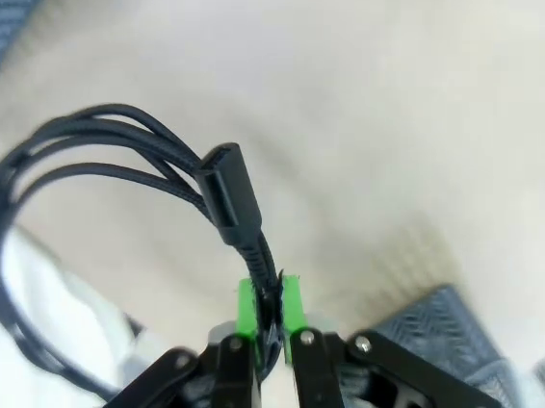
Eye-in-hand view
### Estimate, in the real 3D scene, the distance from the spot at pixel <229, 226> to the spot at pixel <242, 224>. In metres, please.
0.005 m

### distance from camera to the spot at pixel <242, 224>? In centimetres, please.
12.2 cm

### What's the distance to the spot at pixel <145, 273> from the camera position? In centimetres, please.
33.0 cm

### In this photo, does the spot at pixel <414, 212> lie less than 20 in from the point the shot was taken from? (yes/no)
yes

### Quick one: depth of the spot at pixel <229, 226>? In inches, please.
4.8 in

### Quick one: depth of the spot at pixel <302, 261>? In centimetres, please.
32.8 cm

